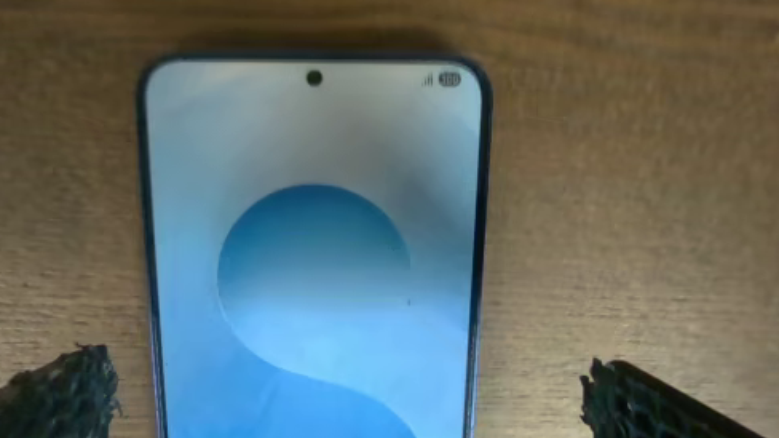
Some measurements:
Reaching the phone at (315,154) means the fingers travel 0.4 in left, 1.2 in up and 1.4 in forward.
